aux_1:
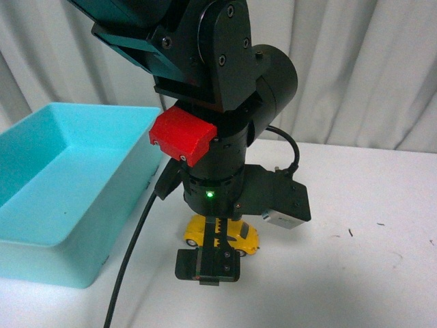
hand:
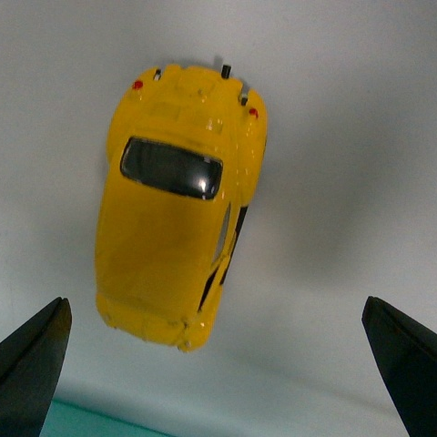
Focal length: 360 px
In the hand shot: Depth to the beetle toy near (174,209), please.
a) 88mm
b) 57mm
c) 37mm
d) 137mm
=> a
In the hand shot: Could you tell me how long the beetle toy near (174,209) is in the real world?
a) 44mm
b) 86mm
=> b
